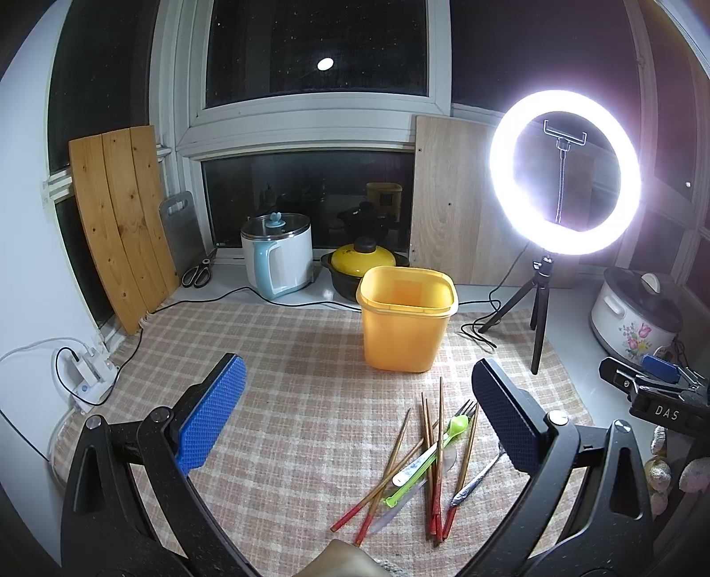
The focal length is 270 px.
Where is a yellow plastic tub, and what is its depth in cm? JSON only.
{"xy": [408, 311], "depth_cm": 35.4}
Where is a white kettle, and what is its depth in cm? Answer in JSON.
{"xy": [277, 245], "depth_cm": 55.5}
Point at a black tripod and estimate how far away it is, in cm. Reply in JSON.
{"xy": [543, 269], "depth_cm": 38.8}
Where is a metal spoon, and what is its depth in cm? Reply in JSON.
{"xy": [459, 497], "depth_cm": 23.5}
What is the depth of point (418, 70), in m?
0.503
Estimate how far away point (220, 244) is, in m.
0.804
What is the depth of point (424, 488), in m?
0.258
